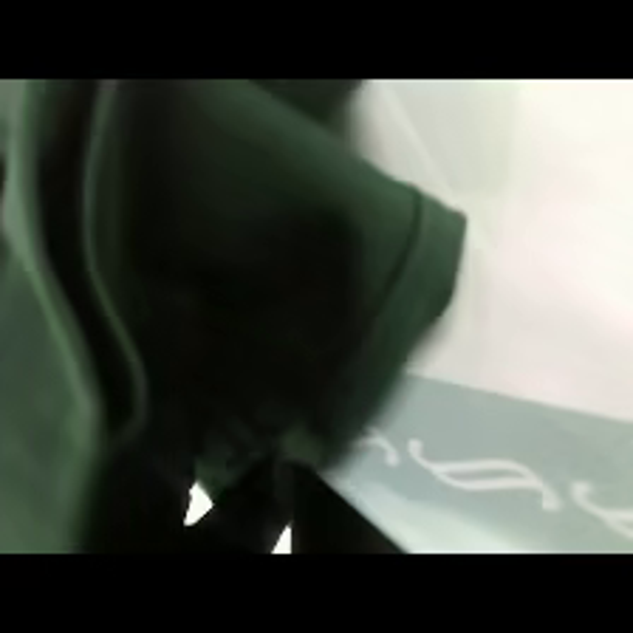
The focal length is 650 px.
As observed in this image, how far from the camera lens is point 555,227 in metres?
0.107

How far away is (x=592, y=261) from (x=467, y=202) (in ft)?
0.075

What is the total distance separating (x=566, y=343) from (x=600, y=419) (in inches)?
0.58

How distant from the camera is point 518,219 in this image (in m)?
0.110

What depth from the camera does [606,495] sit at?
0.117m

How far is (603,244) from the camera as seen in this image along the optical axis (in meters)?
0.104

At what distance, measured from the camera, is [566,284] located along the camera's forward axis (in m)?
0.108

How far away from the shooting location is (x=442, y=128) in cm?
11.3

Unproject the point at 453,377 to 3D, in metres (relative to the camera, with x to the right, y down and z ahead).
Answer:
(0.035, 0.005, 0.127)

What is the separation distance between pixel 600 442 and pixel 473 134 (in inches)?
2.28

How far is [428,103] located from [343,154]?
0.063 feet

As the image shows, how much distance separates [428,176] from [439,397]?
0.043 meters

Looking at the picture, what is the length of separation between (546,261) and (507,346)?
17 mm

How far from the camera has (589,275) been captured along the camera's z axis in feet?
0.347

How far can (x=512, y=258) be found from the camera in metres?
0.112

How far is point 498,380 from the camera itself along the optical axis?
12.0cm

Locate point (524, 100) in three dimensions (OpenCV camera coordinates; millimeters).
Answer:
(40, -41, 105)

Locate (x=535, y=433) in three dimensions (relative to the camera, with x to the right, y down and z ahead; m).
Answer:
(0.048, 0.015, 0.120)
